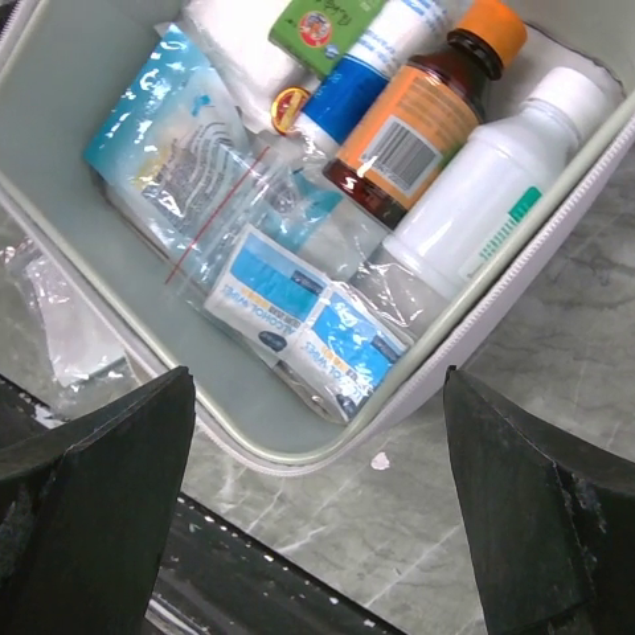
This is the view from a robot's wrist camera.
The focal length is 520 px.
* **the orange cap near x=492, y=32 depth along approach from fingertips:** 0.14 metres.
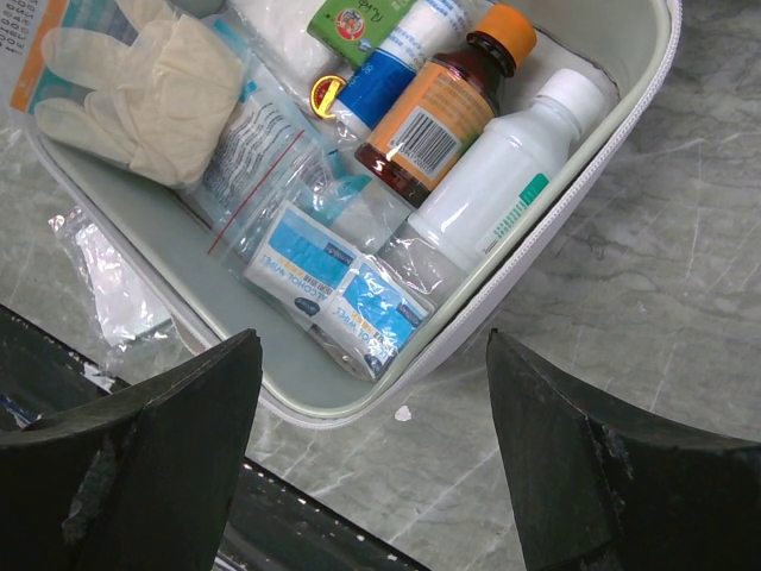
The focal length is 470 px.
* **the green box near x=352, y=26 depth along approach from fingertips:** 0.18 metres.
